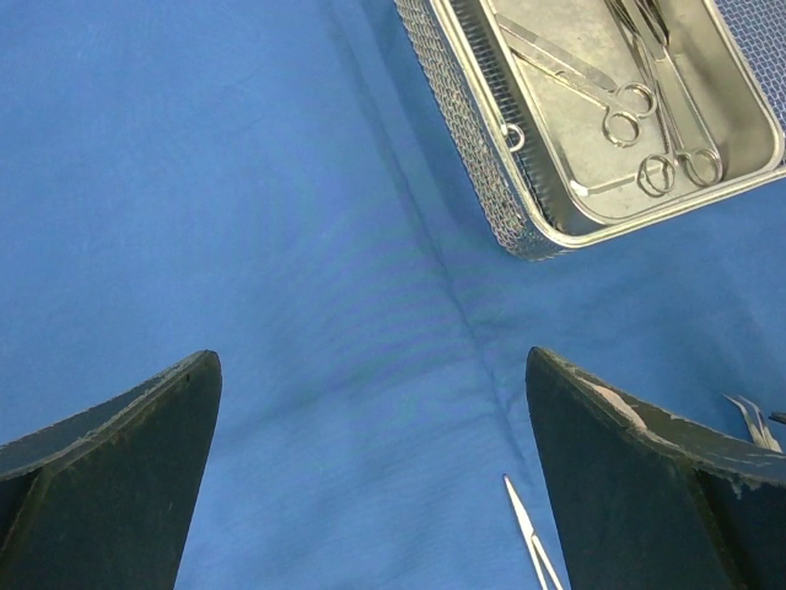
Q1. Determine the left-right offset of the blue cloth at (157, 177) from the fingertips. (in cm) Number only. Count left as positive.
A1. 13.5

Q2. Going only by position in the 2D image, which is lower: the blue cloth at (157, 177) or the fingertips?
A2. the fingertips

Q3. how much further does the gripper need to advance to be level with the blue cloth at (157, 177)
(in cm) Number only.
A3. 18.8

